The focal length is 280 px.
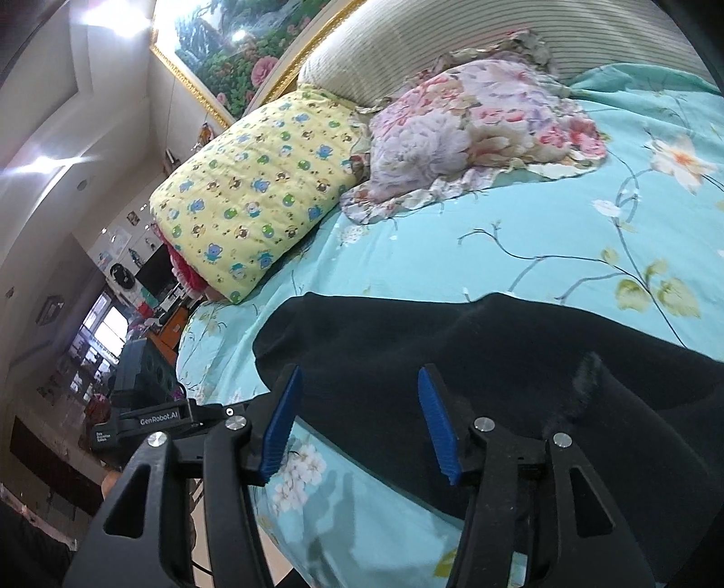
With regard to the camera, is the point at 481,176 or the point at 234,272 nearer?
the point at 481,176

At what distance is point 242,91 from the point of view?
921 millimetres

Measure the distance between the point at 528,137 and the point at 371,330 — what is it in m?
0.332

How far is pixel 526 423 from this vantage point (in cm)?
13.4

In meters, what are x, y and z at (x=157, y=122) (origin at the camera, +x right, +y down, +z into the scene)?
(-1.639, -1.424, 1.449)

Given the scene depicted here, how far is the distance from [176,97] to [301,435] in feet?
6.541

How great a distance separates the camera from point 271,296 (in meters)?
0.502

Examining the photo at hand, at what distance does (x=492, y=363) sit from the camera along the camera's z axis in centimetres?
17.6

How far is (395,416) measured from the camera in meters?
0.200

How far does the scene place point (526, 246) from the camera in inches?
9.42

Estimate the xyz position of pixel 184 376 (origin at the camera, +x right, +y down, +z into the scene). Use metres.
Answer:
(-0.342, 0.150, 0.452)

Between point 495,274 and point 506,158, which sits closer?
point 495,274

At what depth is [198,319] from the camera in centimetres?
49.9

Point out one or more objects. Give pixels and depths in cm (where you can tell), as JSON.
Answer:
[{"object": "floral pillow", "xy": [475, 131], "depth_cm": 32.4}, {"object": "yellow quilt", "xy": [254, 190], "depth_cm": 50.0}, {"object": "ribbed pale headboard", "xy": [407, 49]}, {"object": "gold-framed landscape painting", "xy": [244, 40]}, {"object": "turquoise flowered sheet", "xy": [520, 235], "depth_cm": 25.2}]

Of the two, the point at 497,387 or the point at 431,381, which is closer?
the point at 431,381

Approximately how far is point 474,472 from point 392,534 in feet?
0.448

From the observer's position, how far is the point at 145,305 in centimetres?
202.3

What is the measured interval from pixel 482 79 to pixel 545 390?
440mm
